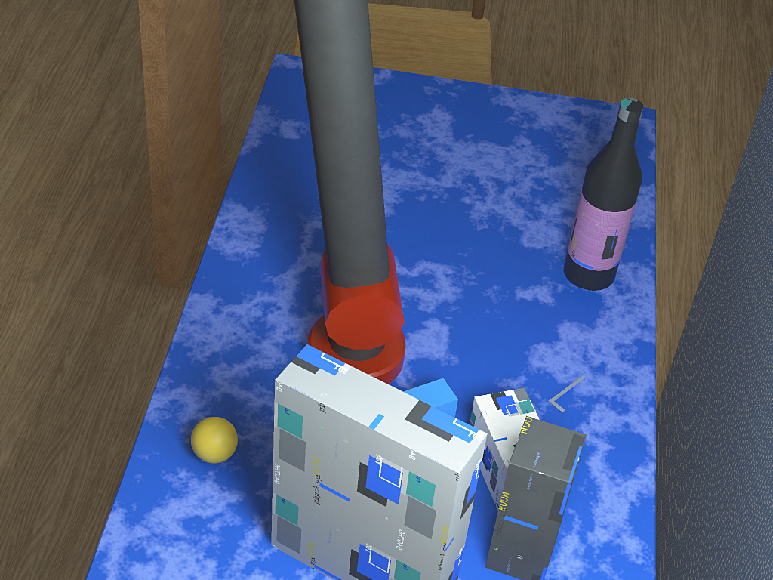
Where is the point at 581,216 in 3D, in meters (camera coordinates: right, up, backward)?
(0.269, 0.101, -1.817)

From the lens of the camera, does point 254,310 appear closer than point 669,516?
Yes

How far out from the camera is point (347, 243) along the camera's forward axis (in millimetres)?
1563

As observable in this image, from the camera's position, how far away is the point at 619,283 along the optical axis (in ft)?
6.240

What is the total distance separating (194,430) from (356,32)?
0.536m

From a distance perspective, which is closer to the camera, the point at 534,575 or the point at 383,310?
the point at 534,575

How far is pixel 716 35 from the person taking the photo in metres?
3.904

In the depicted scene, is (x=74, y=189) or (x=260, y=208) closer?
(x=260, y=208)

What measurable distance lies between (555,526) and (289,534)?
0.302m

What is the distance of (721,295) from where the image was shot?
225.6 cm

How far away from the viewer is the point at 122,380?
2.796 metres

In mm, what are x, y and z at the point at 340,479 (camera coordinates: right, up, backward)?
(-49, -199, -1384)

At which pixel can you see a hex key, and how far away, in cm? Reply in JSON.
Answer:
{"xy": [562, 393], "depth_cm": 174.0}

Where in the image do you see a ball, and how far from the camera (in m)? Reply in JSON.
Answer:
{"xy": [214, 439], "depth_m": 1.583}

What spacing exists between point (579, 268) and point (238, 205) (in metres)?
0.510

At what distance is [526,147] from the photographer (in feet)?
6.917

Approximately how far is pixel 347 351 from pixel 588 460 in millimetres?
336

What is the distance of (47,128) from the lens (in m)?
3.369

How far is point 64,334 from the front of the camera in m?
2.875
